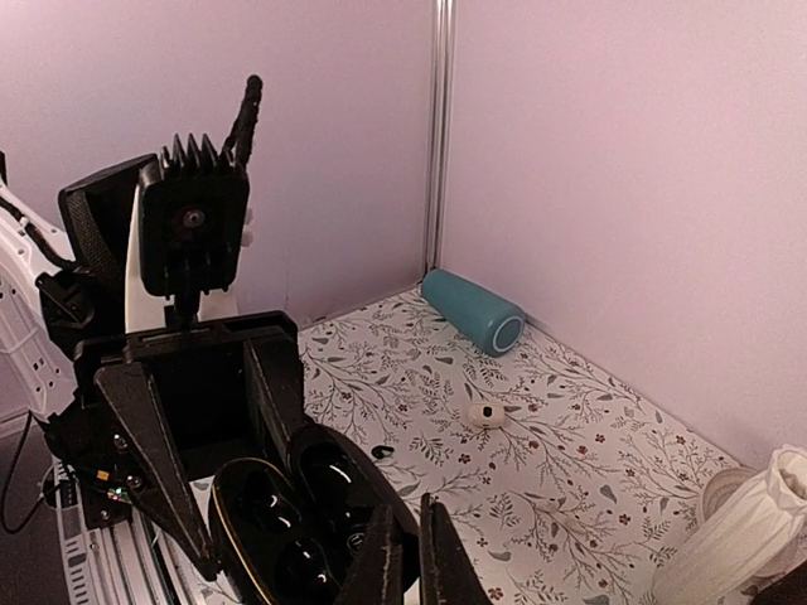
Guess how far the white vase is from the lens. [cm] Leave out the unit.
31.3

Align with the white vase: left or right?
right

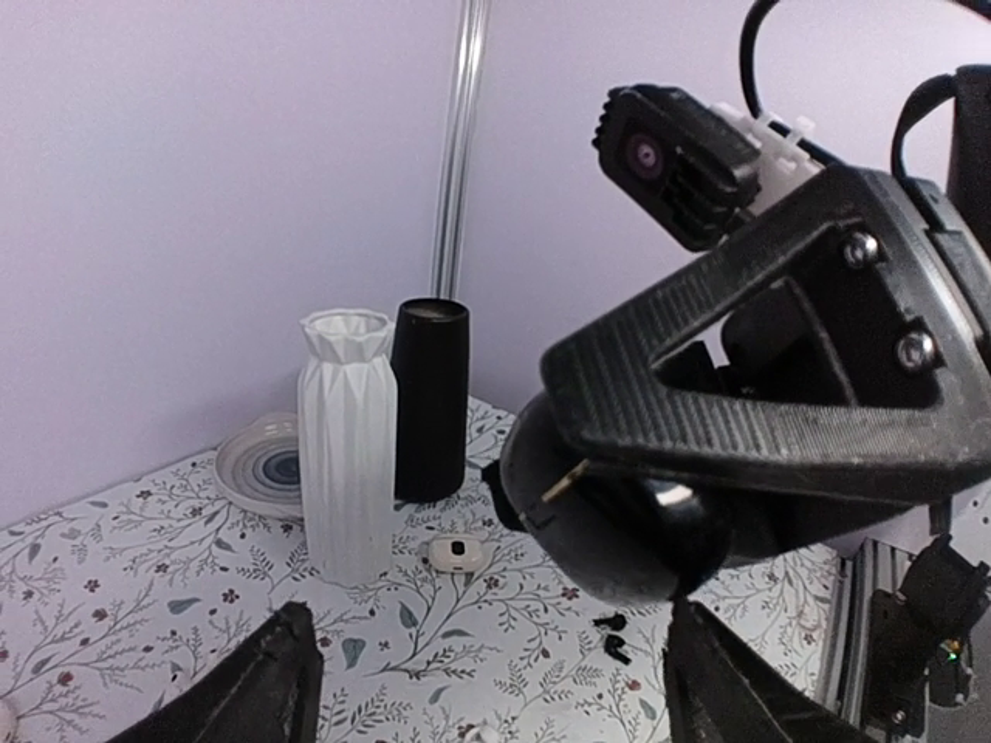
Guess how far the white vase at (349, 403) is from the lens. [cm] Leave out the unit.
37.0

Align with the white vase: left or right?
left

